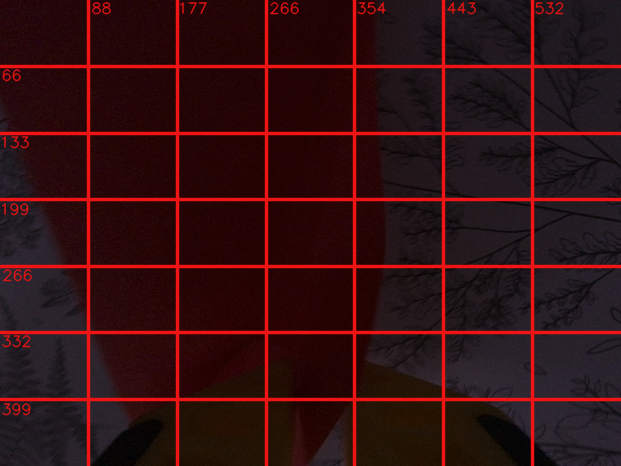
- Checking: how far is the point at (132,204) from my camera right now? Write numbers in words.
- Eleven centimetres
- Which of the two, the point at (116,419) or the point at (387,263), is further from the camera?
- The point at (116,419)
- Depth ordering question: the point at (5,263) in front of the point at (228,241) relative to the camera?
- No
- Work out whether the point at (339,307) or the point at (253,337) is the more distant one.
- The point at (253,337)
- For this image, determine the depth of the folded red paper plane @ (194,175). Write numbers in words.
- Eleven centimetres
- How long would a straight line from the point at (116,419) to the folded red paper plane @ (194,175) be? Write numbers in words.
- Ten centimetres
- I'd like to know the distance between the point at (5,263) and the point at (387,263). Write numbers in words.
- Thirteen centimetres
